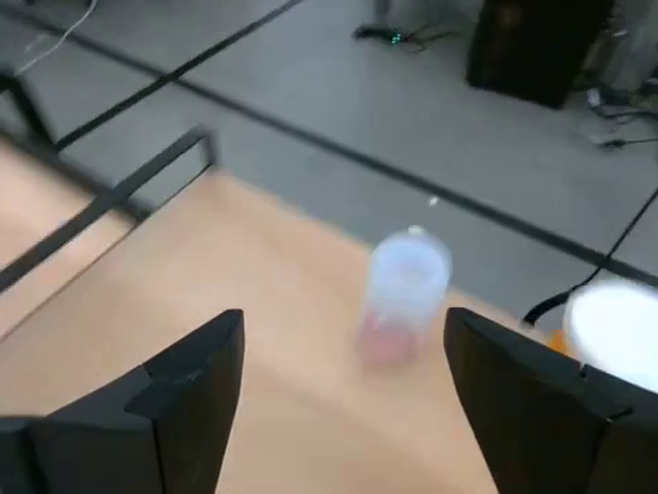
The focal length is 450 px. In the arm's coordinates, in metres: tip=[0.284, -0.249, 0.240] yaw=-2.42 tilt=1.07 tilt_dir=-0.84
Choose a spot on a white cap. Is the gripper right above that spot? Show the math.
White cap: at (635, 336)
Spot straight below the gripper: (330, 453)
Error right in the image ≈ 0.104 m
Error up in the image ≈ 0.019 m
Image right, in the arm's axes = (cos(yaw), sin(yaw)) = (cos(-2.42), sin(-2.42)) = (-0.751, -0.661)
Image up, in the arm's axes = (-sin(yaw), cos(yaw)) = (0.661, -0.751)
Move = error right × image right + error up × image up = 0.104 × (-0.751, -0.661) + 0.019 × (0.661, -0.751) = (-0.066, -0.083) m
New position = tip + move = (0.284, -0.249) + (-0.066, -0.083) = (0.218, -0.332) m
Length of the move = √((-0.066)² + (-0.083)²) = 0.106 m
Lined up (within 0.02 m)? 0.106 ≥ 0.02, so no
